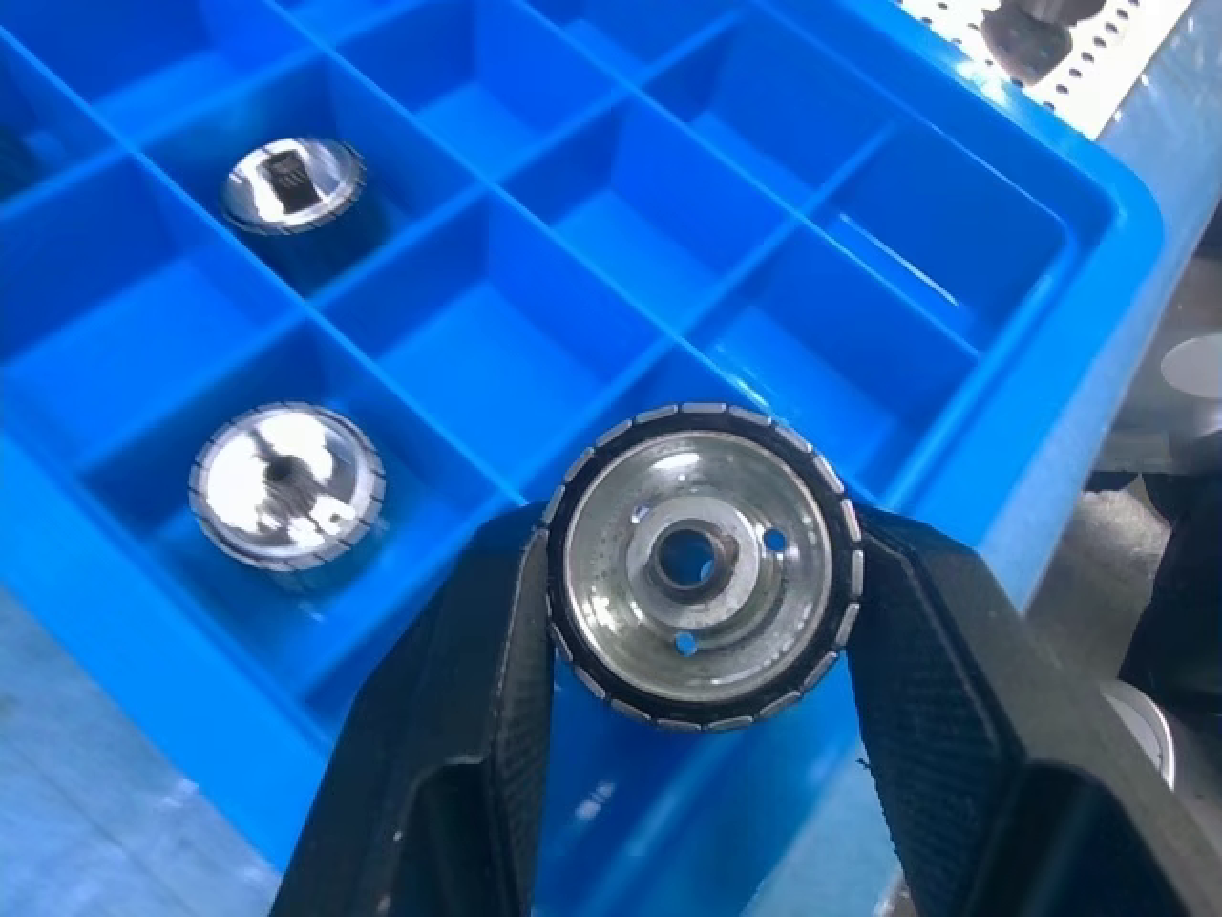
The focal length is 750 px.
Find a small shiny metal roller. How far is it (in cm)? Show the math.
Pixel: (287, 482)
Endpoints: (207, 445), (370, 530)
Apparent size = √((370 - 207)² + (530 - 445)²) = 184 px
Actual size ≈ 3.5 cm
Depth = focal length · actual size / apparent size = 750 · 3.5 / 184 = 14.3 cm
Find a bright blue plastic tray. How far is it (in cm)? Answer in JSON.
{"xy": [655, 201], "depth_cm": 20.1}
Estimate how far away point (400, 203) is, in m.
0.191
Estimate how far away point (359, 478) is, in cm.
14.6
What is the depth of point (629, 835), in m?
0.114
